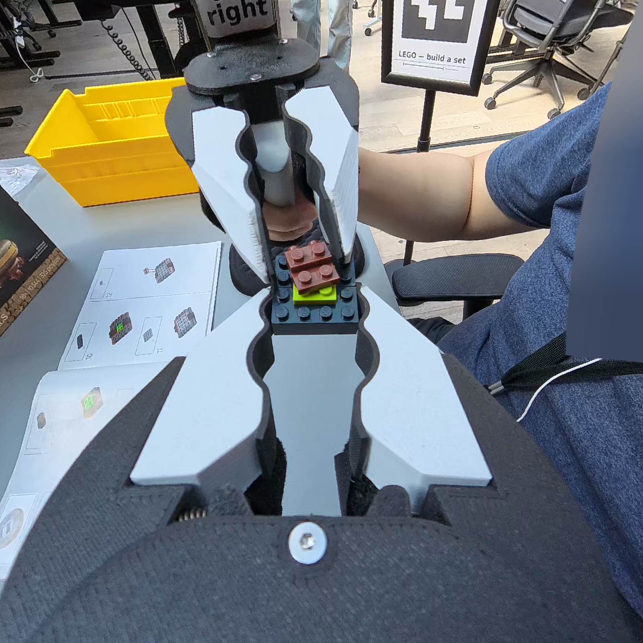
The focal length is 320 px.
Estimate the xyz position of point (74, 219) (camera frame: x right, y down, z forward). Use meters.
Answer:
(-0.405, -0.168, 0.522)

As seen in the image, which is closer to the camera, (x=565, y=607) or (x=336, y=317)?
(x=565, y=607)

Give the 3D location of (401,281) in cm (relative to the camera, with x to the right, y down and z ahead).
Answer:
(13.6, -7.0, 55.3)

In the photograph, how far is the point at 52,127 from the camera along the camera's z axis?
50.6 cm

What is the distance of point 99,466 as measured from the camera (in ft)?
0.213

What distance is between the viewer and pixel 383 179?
31.1cm

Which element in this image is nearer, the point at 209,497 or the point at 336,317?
the point at 209,497

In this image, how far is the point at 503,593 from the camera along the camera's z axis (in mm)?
45

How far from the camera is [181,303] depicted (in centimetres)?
42.0

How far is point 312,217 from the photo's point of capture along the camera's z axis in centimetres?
21.6

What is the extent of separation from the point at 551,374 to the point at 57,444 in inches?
17.84

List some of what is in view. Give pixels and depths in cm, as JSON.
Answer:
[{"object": "yellow bin", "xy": [112, 150], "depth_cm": 46.5}, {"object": "black plate", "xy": [314, 315], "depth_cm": 11.8}, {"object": "open instruction booklet", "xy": [149, 300], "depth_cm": 42.5}]

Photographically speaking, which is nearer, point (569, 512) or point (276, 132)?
point (569, 512)

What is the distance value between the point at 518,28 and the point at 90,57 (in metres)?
3.707

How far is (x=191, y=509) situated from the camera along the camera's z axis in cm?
6.3

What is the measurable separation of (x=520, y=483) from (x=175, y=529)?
63mm

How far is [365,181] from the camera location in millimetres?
312

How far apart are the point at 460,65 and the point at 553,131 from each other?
1.875ft
